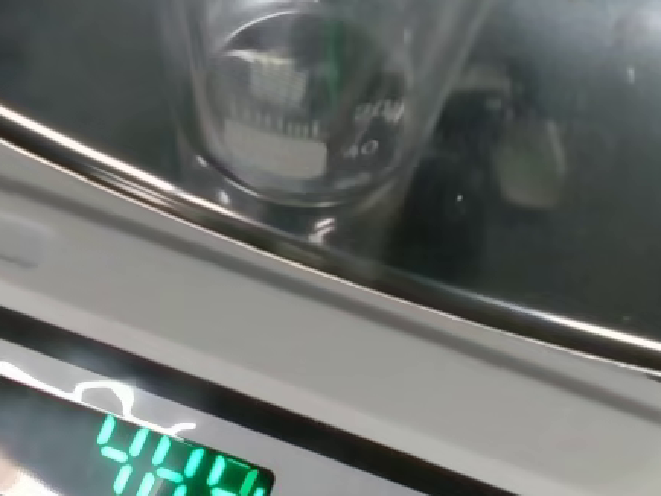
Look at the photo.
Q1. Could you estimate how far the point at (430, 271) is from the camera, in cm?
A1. 17.7 cm

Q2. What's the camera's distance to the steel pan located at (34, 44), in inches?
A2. 6.9 in

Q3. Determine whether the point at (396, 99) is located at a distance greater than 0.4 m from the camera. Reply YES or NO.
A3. NO

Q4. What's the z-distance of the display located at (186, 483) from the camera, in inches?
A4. 7.3 in

